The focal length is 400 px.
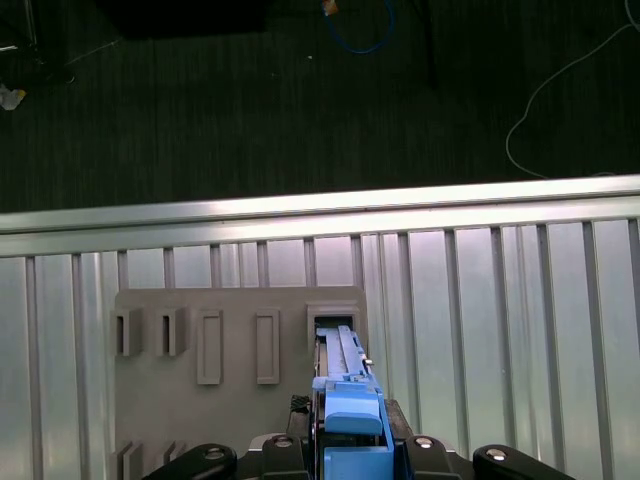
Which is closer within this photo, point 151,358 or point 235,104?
point 151,358

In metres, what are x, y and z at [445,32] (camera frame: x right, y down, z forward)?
(0.381, -0.647, 1.193)

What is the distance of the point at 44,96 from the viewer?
3.811 ft

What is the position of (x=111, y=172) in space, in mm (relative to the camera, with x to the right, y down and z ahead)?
(-615, -214, 1156)

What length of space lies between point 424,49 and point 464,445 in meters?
1.16

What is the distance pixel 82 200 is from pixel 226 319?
3.463 feet

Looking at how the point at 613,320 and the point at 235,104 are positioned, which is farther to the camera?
the point at 235,104

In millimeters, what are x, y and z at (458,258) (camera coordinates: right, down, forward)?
(117, 11, 335)

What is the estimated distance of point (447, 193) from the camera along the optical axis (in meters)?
0.34

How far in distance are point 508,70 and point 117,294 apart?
4.199 ft

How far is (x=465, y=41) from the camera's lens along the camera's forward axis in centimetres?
119.5

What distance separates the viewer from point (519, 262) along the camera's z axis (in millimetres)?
336

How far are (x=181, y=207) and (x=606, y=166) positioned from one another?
4.351ft

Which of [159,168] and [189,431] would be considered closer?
[189,431]

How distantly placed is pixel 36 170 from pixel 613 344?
139.9 cm

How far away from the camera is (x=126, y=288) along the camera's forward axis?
0.33m

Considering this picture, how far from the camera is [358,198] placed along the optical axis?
0.34 metres

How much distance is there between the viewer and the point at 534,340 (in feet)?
1.09

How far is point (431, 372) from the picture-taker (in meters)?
0.33

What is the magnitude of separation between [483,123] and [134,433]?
119.7cm

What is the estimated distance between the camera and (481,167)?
46.51 inches
